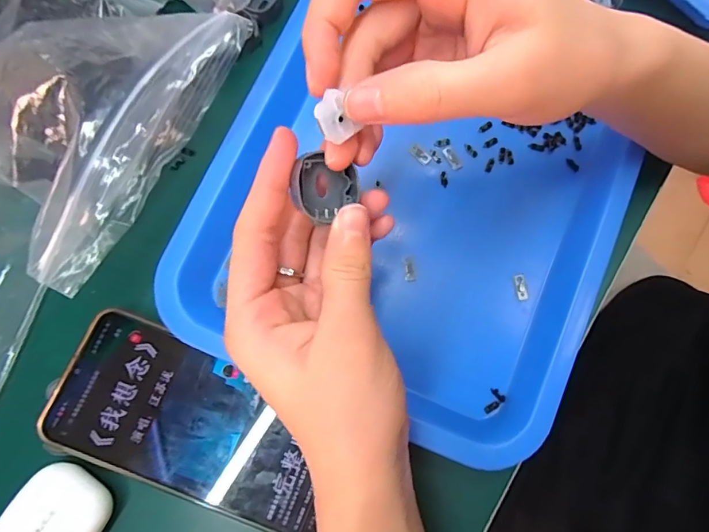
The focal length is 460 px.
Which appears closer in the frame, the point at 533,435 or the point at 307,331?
the point at 307,331

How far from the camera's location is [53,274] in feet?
0.74

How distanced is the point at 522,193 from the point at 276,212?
0.18 meters

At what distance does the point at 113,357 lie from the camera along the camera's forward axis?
26.5cm

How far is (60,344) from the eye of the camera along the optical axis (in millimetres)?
280

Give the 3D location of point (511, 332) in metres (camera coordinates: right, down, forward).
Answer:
(0.098, 0.041, 0.277)

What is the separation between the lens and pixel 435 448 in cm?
23.1

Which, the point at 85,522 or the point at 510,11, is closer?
the point at 510,11

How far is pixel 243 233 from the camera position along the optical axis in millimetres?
179

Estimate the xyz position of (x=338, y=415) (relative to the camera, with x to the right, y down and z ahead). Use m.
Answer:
(-0.005, 0.053, 0.166)

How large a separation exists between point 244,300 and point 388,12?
11.6 centimetres

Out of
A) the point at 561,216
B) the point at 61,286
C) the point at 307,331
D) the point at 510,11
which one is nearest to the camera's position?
the point at 510,11

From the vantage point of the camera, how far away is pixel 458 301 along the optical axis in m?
0.29

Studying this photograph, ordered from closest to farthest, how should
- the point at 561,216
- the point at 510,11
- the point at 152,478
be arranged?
1. the point at 510,11
2. the point at 152,478
3. the point at 561,216

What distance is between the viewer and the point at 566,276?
0.923 ft

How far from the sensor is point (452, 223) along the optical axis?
0.967ft

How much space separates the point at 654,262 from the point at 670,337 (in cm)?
78.6

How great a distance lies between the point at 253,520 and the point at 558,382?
7.23 inches

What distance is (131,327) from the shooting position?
0.882 ft

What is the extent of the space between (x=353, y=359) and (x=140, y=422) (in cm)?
15.6

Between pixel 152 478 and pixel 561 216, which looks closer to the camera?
pixel 152 478

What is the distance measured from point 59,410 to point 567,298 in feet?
0.97

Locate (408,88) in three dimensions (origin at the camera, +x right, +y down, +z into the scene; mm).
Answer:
(18, -58, 149)
